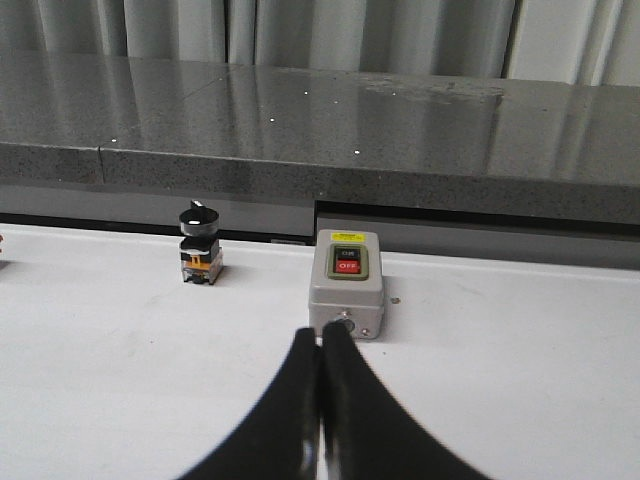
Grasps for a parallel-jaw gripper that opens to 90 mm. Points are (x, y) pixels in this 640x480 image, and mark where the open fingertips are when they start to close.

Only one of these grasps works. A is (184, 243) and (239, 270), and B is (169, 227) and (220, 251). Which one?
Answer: B

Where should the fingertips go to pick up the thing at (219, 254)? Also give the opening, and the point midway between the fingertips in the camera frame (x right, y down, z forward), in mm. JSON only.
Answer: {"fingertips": [[161, 239], [238, 233]], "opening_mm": 69, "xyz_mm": [-107, 8, 454]}

